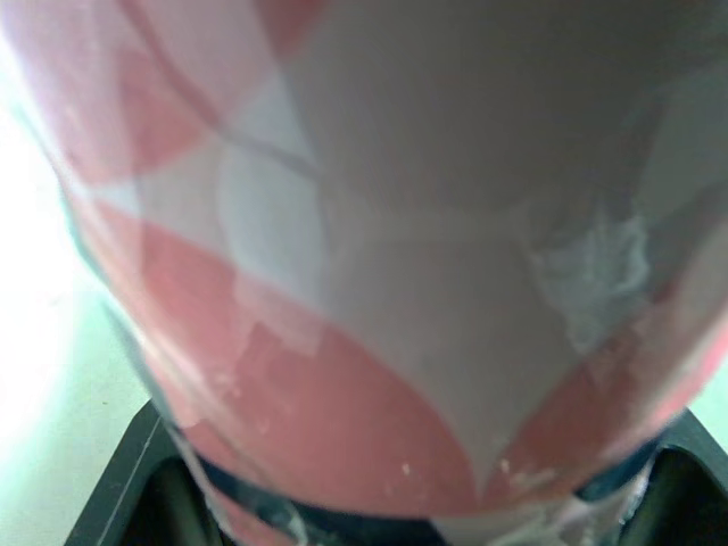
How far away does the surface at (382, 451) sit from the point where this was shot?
3.2 inches
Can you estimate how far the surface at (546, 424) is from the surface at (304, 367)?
2.0 inches
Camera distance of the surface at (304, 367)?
3.8 inches
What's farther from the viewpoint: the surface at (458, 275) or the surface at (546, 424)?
The surface at (458, 275)
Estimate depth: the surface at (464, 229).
4.6 inches
